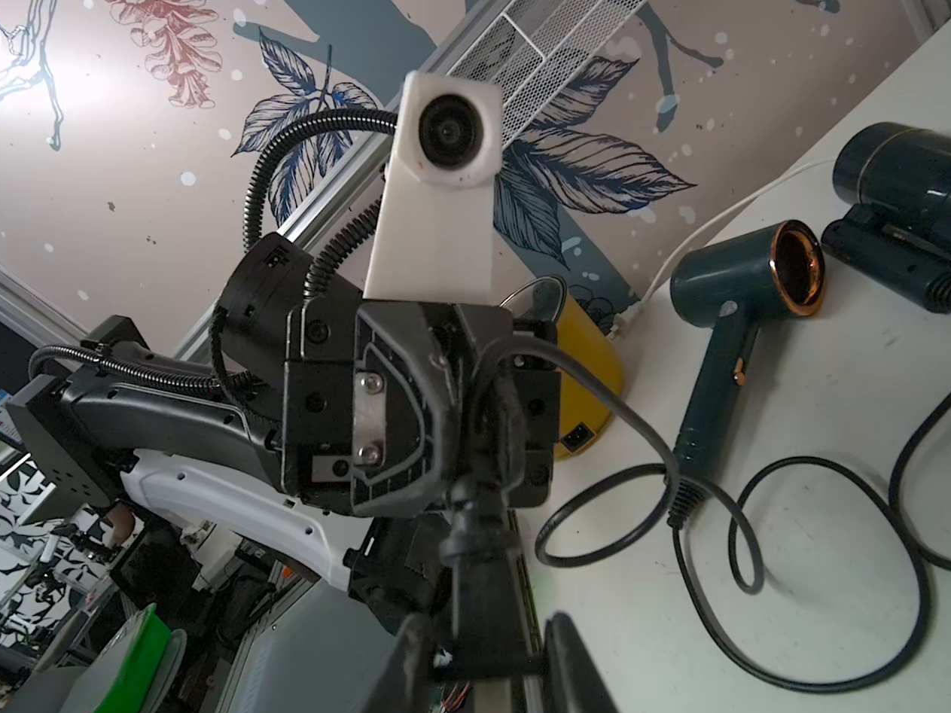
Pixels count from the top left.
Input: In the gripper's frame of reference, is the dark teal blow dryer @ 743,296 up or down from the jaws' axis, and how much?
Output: 6.7 centimetres down
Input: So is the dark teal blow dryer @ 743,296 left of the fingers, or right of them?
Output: right
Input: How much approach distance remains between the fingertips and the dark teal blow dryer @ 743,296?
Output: 34.6 centimetres
